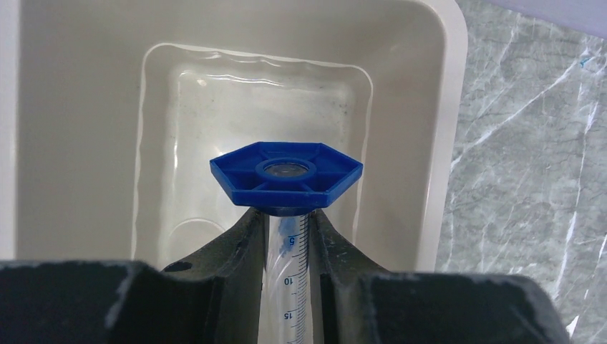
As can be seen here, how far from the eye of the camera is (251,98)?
11.05 inches

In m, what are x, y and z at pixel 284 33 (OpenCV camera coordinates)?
(-0.012, -0.095, 0.208)

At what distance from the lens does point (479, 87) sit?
29.3cm

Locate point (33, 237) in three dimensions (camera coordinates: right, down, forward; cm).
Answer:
(-13.5, 3.2, 15.3)

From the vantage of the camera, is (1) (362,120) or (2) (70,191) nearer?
(2) (70,191)

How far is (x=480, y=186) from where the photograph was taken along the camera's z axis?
0.995ft

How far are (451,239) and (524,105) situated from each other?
0.148 metres

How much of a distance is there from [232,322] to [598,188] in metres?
0.395

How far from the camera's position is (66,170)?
0.558 ft

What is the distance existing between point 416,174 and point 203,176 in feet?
0.645

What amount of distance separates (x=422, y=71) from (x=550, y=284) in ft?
0.987

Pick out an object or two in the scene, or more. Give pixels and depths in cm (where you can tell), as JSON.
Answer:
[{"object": "thin clear graduated cylinder", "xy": [292, 276]}, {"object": "beige bin", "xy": [444, 107], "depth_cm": 14.7}]

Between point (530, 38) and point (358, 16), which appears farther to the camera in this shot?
point (530, 38)

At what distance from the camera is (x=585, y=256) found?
317mm

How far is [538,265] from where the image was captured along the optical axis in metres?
0.315

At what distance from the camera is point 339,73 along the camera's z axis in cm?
25.8

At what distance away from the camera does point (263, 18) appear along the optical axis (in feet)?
0.637

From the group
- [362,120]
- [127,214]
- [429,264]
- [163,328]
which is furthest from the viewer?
[362,120]
